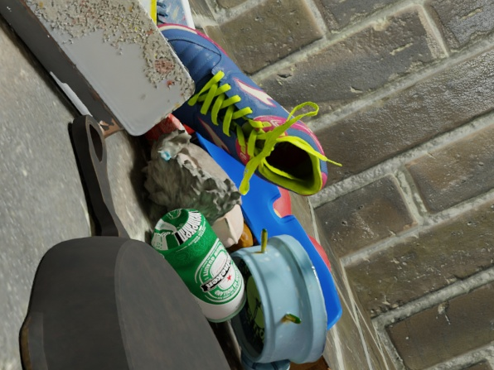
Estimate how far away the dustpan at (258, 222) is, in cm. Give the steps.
Opposite edges: (218, 147), (329, 328)
Actual size across the line of sight ≈ 25.6 cm
Size in pixels = √((329 − 218)² + (328 − 147)²) = 212 px
Focal length ≈ 760 px
Distance from the camera = focal length × actual size / size in pixels = 760 × 25.6 / 212 = 91.8 cm
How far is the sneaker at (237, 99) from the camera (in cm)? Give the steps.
Opposite edges: (159, 22), (316, 193)
Actual size across the line of sight ≈ 22.9 cm
Size in pixels = √((316 − 159)² + (193 − 22)²) = 232 px
Distance from the camera = focal length × actual size / size in pixels = 760 × 22.9 / 232 = 75.0 cm
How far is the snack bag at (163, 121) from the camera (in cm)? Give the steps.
Opposite edges: (162, 50), (162, 136)
Actual size across the line of sight ≈ 9.0 cm
Size in pixels = 136 − 50 = 86 px
Distance from the camera = focal length × actual size / size in pixels = 760 × 9.0 / 86 = 79.5 cm
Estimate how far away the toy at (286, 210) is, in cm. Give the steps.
Opposite edges: (270, 204), (330, 266)
Actual size across the line of sight ≈ 12.4 cm
Size in pixels = √((330 − 270)² + (266 − 204)²) = 86 px
Distance from the camera = focal length × actual size / size in pixels = 760 × 12.4 / 86 = 109.6 cm
